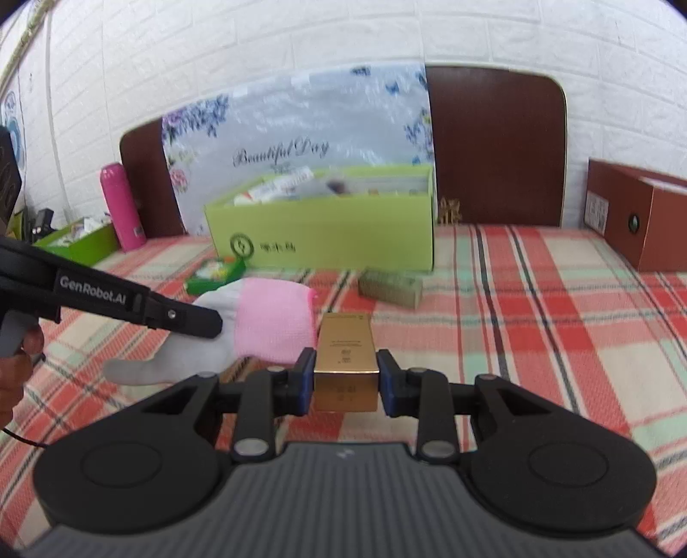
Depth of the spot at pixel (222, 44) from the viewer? approx. 16.7 inches
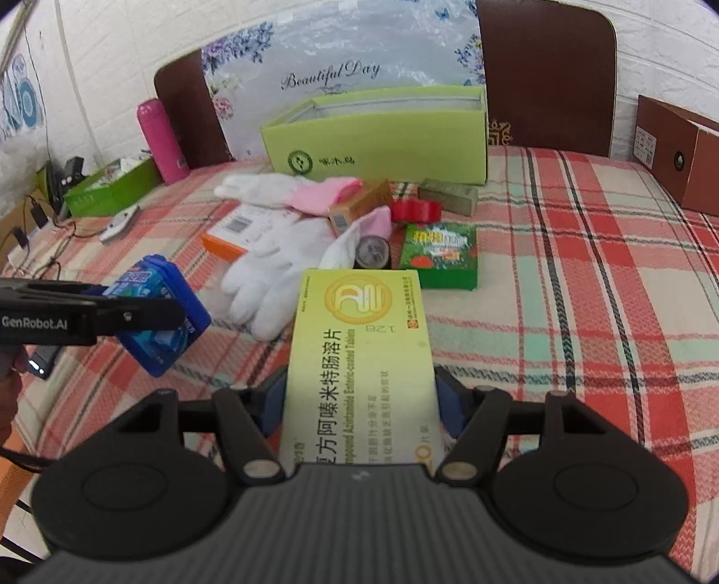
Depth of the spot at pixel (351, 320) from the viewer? approx. 6.0 inches
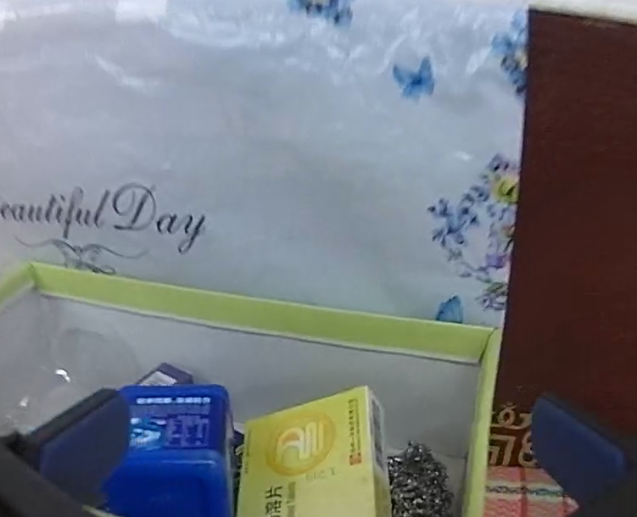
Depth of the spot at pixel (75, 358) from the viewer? approx. 15.0 inches
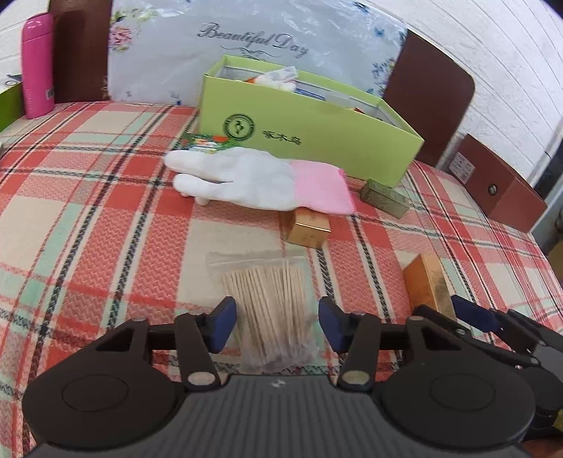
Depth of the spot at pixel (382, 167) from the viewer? approx. 12.7 inches
